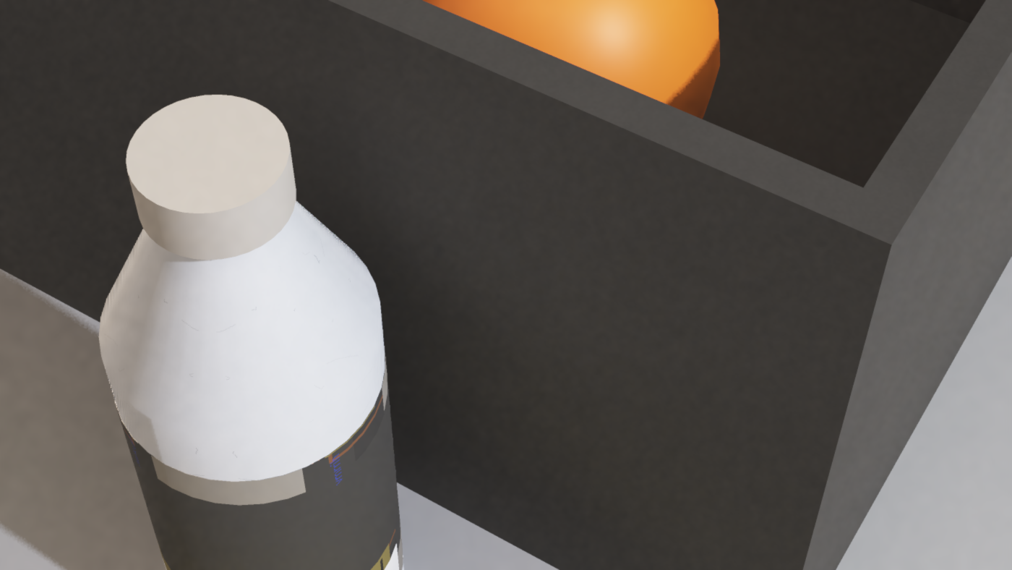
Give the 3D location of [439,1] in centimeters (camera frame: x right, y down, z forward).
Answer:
(-1.5, -6.5, 39.3)

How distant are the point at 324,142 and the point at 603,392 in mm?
82

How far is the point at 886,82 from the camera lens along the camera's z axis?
0.559 meters

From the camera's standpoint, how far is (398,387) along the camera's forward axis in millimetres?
428

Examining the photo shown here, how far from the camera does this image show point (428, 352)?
0.408 meters

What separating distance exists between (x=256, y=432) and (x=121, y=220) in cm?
13.1

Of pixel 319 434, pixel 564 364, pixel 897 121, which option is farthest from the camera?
pixel 897 121

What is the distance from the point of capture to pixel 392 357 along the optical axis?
1.376 ft

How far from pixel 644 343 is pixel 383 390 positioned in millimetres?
57

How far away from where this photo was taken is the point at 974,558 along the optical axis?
1.480ft

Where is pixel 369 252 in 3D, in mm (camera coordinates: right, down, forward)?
(-31, -7, 392)

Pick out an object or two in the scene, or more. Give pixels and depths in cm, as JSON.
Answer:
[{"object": "bottle", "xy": [248, 356], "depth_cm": 33.0}]

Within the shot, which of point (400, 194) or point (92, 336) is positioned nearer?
point (400, 194)

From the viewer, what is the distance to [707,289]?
33.3 centimetres

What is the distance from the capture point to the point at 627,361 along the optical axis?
36.5cm

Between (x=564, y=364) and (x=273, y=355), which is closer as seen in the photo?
(x=273, y=355)

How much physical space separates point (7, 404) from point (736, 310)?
23.9cm

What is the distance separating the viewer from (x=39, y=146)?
445 millimetres
